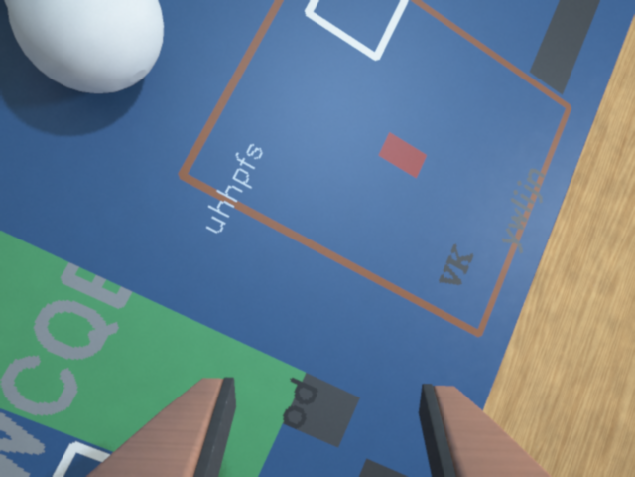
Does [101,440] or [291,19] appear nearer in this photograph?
[101,440]

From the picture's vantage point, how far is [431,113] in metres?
0.21

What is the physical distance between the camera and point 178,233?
0.18 m

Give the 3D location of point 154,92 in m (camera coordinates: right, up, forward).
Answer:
(-0.061, 0.054, 0.182)

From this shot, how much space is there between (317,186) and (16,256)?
0.363ft

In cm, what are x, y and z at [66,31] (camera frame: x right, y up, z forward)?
(-7.1, 5.8, 13.7)

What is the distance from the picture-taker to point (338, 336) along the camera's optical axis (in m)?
0.20

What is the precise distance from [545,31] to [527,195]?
8.1 cm

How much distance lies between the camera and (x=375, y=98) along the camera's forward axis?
0.681 ft

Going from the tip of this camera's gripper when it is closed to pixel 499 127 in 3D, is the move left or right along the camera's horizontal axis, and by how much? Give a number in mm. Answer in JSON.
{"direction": "right", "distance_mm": 82}

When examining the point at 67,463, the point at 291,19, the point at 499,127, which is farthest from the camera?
the point at 499,127

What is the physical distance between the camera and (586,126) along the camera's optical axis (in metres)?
0.24

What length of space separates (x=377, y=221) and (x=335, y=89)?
5.7 cm

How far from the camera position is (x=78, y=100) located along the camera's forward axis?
0.17 metres

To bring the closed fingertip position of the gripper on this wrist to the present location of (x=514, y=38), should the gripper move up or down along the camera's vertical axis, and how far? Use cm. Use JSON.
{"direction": "up", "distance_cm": 12.6}

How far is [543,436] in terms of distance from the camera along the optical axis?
1.00m

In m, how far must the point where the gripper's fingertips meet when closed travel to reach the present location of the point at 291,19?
0.16

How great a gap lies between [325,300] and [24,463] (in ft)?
0.39

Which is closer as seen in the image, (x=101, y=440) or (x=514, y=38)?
(x=101, y=440)

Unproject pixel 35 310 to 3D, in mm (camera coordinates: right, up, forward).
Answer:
(-96, -25, 166)

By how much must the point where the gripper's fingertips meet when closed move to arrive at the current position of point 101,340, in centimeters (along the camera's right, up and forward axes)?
(-7.8, -0.5, 7.4)

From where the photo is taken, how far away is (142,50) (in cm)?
15.1

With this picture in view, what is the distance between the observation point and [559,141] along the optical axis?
0.765 ft

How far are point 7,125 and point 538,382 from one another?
1.06m

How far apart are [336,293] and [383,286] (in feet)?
0.07

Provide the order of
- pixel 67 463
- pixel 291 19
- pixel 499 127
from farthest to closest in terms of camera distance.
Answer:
pixel 499 127
pixel 291 19
pixel 67 463
